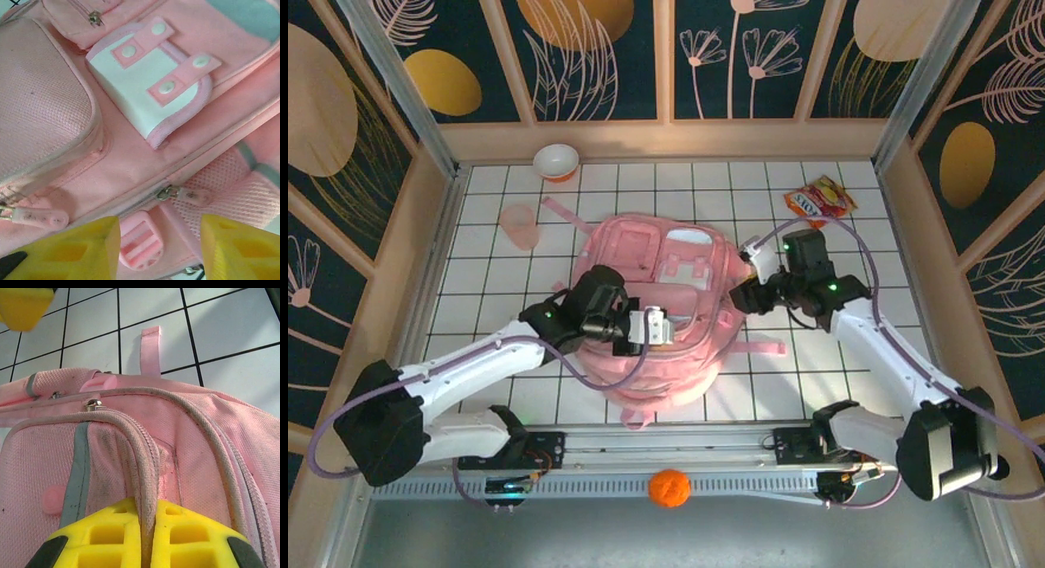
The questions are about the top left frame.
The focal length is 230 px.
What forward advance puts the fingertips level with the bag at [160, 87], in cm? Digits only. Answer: 11
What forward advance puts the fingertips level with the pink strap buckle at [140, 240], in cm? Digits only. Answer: 4
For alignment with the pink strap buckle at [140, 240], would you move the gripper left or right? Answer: left
